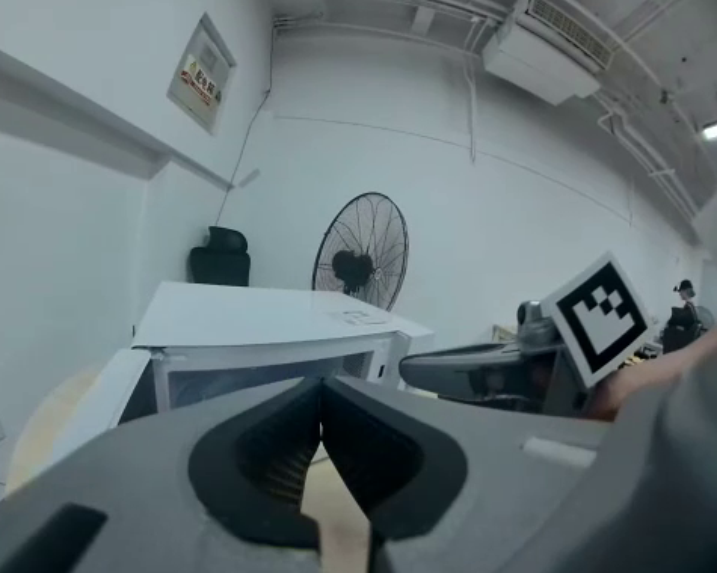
The spot at pixel (166, 252) lies at roughly 3.0 ft from the camera.
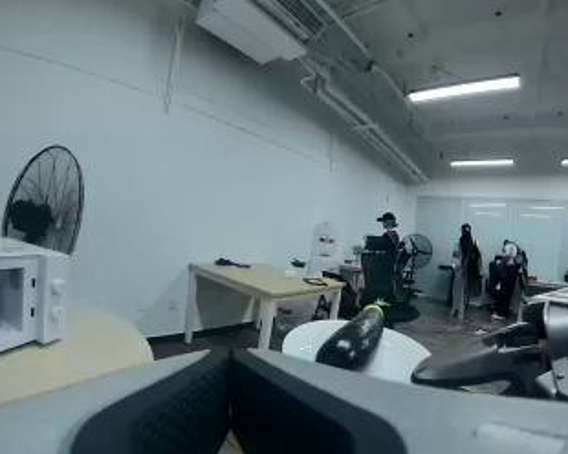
The spot at pixel (295, 279) lies at roughly 8.1 ft from the camera.
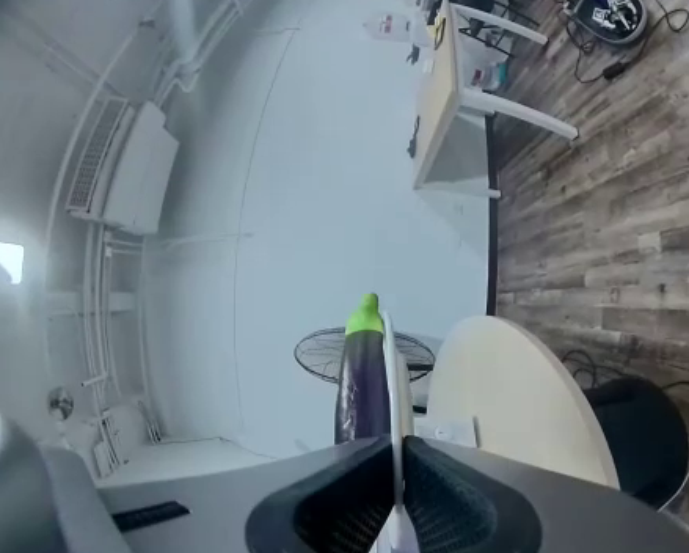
The spot at pixel (531, 382) lies at roughly 1.0 ft from the camera.
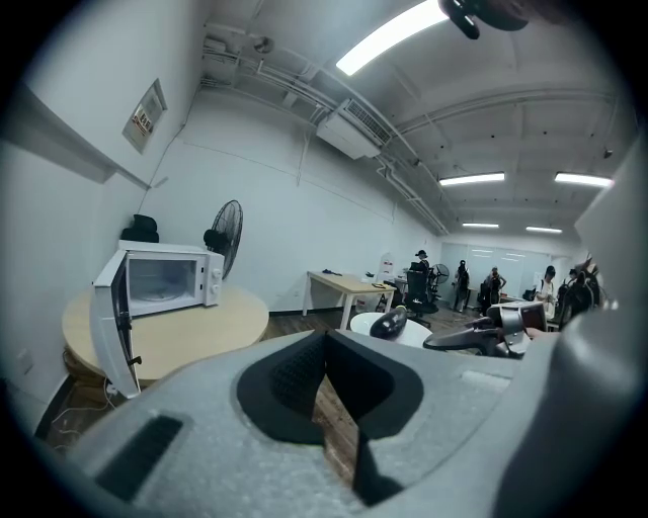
The spot at pixel (284, 291) lies at roughly 7.4 ft from the camera.
